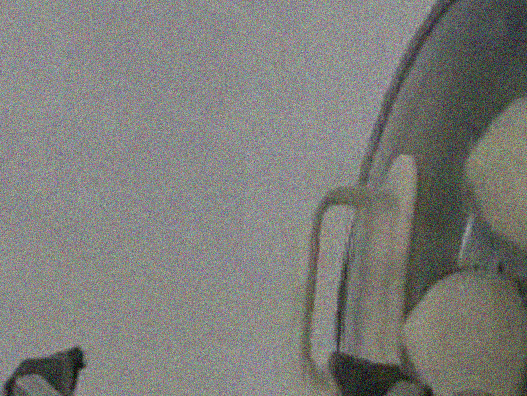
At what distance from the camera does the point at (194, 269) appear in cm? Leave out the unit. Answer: 63.7
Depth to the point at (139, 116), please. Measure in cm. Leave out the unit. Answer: 64.4
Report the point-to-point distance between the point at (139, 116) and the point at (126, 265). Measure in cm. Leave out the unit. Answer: 15.0
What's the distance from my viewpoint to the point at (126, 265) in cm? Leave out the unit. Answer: 63.0
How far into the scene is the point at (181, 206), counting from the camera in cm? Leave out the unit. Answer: 64.4
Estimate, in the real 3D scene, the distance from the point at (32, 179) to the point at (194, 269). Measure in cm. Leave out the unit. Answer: 18.7
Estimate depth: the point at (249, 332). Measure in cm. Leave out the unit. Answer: 63.5
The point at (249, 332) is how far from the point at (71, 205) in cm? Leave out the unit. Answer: 21.8
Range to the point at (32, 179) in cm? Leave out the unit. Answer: 62.8
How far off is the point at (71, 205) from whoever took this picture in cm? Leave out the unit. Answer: 63.1
